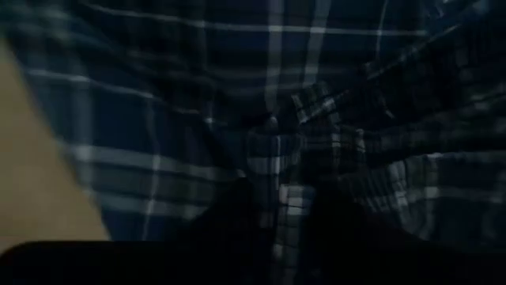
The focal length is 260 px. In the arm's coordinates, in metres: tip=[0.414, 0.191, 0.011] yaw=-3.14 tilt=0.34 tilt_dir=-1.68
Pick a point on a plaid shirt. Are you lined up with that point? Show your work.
Plaid shirt: pixel (288, 190)
Where the gripper would land: (279, 187)
Offset right in the picture ~ 0.003 m
Offset up in the picture ~ 0.000 m
Picture right, in the arm's axes = (cos(yaw), sin(yaw)) = (cos(-3.14), sin(-3.14)) = (-1.000, -0.002)
Picture up, in the arm's axes = (-sin(yaw), cos(yaw)) = (0.002, -1.000)
Move = offset right * picture right + offset up * picture up = 0.003 * (-1.000, -0.002) + 0.000 * (0.002, -1.000) = (-0.003, 0.000) m
Target = tip + move = (0.414, 0.191) + (-0.003, 0.000) = (0.411, 0.191) m
Length of the move = sqrt((-0.003)**2 + 0.000**2) = 0.003 m
Lined up (within 0.02 m)? 0.003 < 0.02, so yes
